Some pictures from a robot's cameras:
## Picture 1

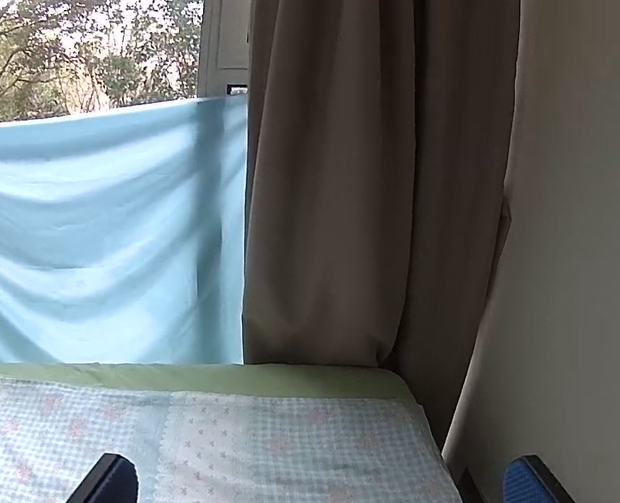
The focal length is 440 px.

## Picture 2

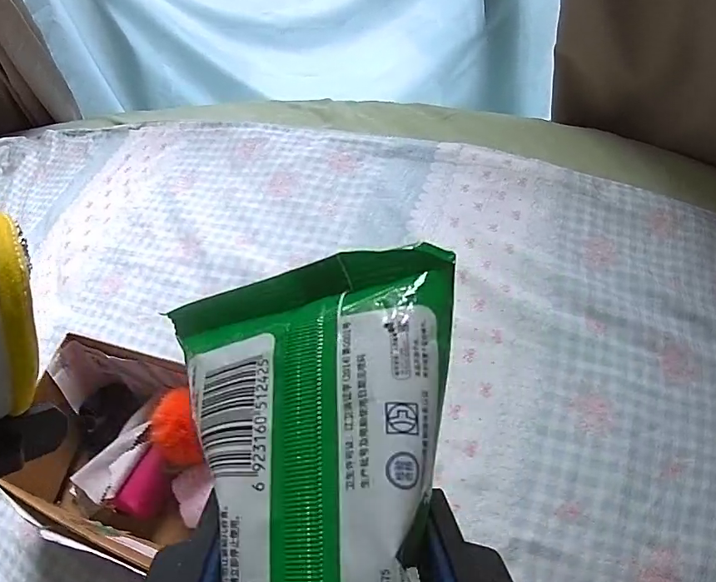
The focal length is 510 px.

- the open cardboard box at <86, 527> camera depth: 0.349 m
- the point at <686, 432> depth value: 0.404 m
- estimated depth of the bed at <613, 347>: 0.475 m
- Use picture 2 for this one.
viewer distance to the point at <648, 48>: 0.576 m
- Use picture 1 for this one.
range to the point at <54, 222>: 1.063 m
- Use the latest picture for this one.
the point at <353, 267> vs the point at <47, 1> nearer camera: the point at <353, 267>
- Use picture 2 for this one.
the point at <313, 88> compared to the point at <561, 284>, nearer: the point at <561, 284>
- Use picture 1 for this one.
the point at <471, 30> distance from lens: 0.797 m
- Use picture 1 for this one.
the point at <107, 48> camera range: 0.985 m
